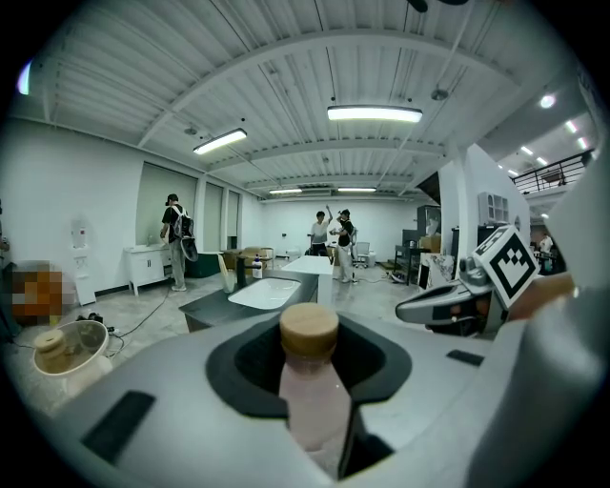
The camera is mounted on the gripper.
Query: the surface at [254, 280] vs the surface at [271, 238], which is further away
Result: the surface at [271, 238]
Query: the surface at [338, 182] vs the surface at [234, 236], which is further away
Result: the surface at [234, 236]
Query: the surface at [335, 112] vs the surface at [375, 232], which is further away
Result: the surface at [375, 232]
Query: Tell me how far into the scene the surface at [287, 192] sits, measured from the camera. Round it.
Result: 15 feet
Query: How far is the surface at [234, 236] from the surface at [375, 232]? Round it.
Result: 15 feet
